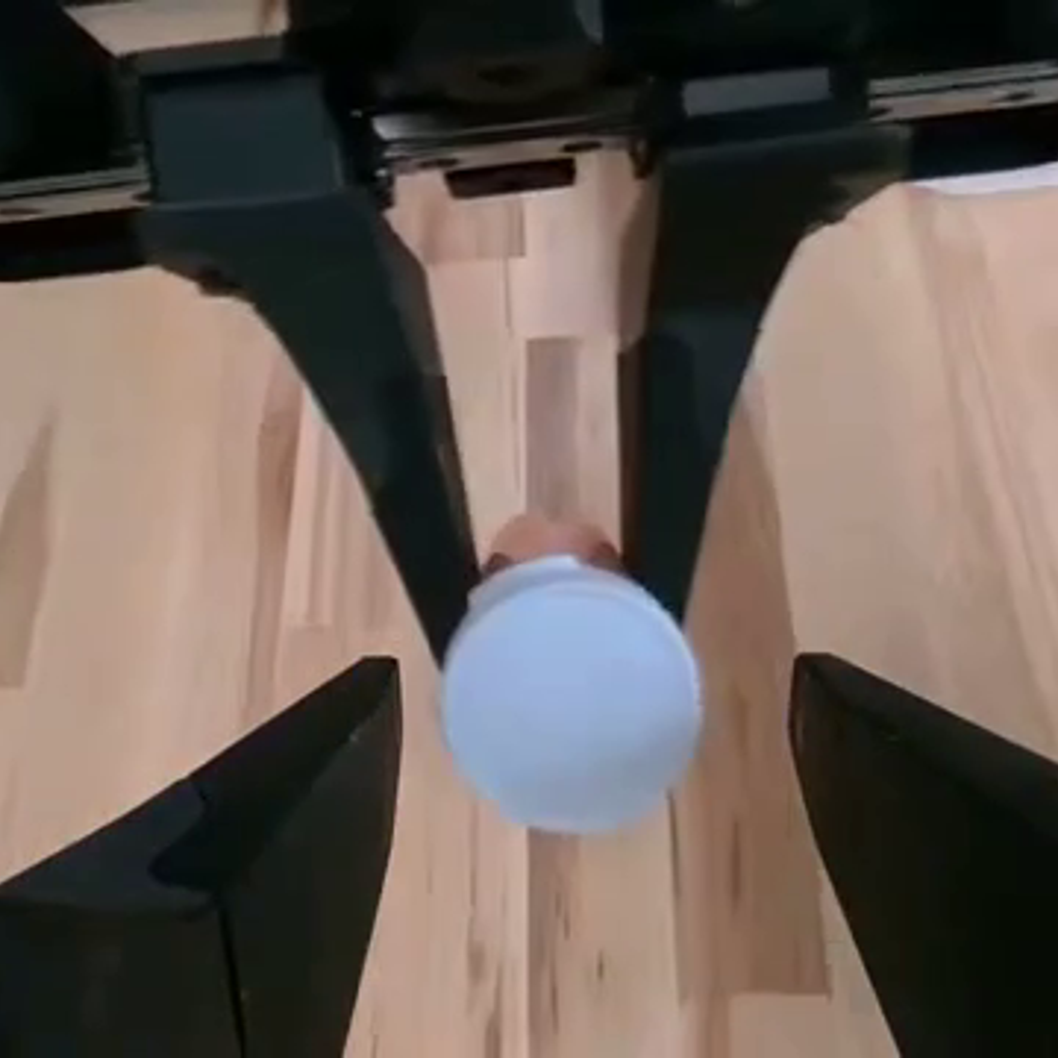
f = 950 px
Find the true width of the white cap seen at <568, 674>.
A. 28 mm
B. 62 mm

A

